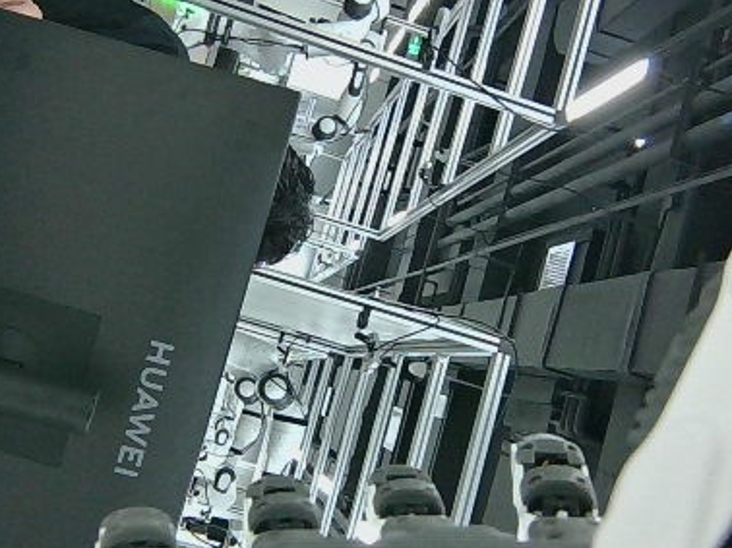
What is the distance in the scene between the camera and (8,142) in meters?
0.679

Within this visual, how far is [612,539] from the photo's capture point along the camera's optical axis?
0.099m

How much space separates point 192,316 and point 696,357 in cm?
60.4

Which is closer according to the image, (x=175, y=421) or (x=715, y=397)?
(x=715, y=397)

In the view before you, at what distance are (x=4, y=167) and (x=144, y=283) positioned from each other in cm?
13.9

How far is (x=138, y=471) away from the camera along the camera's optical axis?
0.678 meters

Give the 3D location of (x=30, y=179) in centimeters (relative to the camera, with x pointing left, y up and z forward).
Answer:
(25.7, 7.3, 67.8)

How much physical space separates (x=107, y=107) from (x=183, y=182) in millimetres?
82

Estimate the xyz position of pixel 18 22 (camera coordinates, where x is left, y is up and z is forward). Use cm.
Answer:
(26.9, 19.5, 68.6)

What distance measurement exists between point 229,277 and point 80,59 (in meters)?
0.204

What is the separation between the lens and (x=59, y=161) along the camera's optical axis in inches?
26.75

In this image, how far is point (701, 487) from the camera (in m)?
0.092

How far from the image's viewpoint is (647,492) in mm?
98

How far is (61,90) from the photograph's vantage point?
0.682 m

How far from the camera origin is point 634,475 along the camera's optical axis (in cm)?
10.0

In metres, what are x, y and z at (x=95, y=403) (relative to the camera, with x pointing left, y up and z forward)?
(0.191, -0.092, 0.629)

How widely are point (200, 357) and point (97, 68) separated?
9.25 inches

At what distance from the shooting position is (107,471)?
67.7 centimetres

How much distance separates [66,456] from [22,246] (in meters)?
0.163
